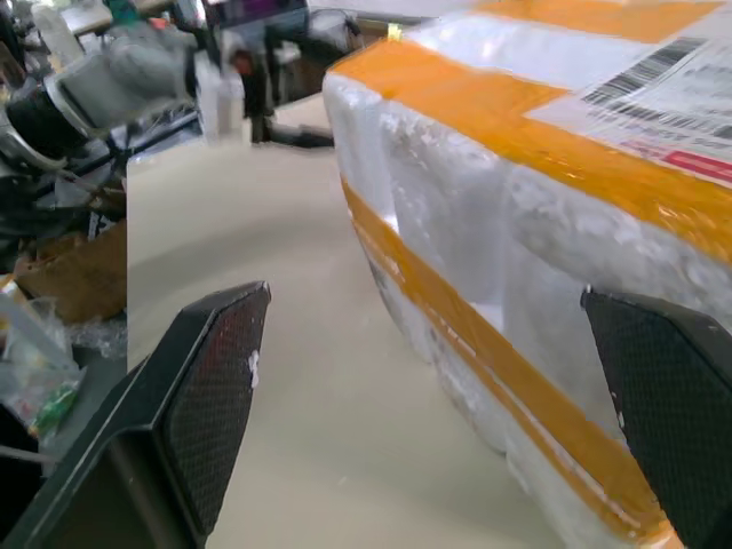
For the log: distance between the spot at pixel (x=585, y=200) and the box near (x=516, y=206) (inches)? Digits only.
0.8
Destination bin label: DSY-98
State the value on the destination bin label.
DSY-98
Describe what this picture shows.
A gripper with two black textured fingers is positioned around a wrapped package on a pale tabletop, with a robot arm and clutter blurred in the background.
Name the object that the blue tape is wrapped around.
The tape is orange, not blue, and it is wrapped around a white package.
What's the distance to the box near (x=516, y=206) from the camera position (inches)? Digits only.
4.7
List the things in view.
In view are two black gripper fingers, a taped package with a barcode label, a pale table, a robot arm and background clutter.
